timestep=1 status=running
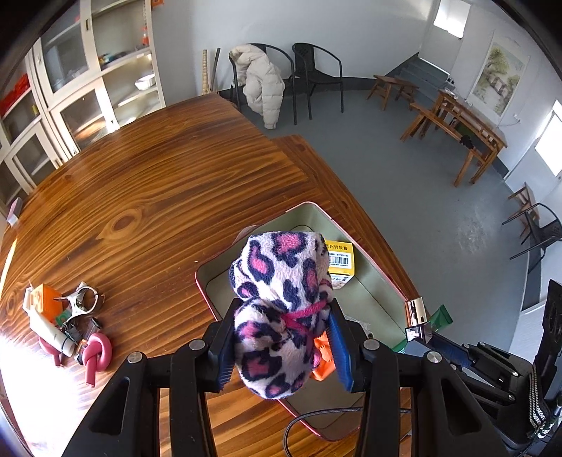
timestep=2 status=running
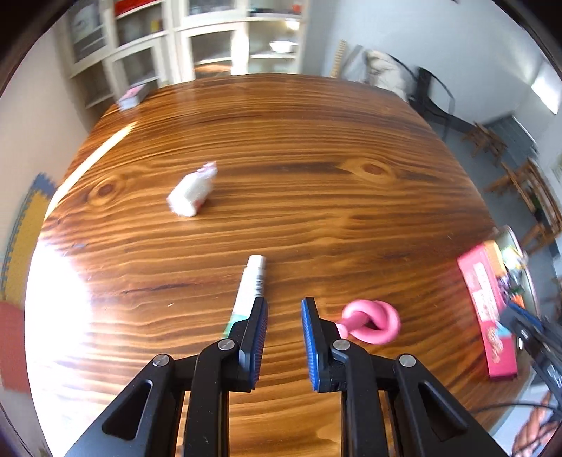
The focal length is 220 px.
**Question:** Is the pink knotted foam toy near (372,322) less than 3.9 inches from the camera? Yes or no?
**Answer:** No

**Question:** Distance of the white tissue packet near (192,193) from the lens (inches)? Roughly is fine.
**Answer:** Looks like 9 inches.

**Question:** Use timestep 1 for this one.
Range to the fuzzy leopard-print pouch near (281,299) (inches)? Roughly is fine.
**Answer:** 3 inches from the camera.

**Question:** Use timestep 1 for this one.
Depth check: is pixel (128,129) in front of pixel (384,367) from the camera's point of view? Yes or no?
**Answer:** No

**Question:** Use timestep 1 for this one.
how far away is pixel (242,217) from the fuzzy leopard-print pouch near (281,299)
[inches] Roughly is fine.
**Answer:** Just about 10 inches.

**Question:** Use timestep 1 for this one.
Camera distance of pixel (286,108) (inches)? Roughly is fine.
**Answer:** It's about 76 inches away.

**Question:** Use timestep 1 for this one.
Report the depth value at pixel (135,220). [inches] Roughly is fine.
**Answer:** I'd estimate 12 inches.

